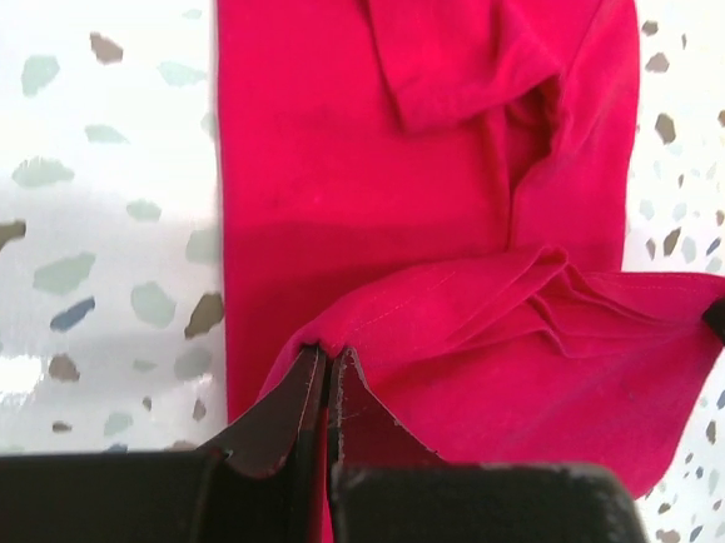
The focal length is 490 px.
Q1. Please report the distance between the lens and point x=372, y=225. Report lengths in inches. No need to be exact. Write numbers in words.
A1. eight inches

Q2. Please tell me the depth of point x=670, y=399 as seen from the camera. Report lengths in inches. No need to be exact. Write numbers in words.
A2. ten inches

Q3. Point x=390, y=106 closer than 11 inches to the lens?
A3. yes

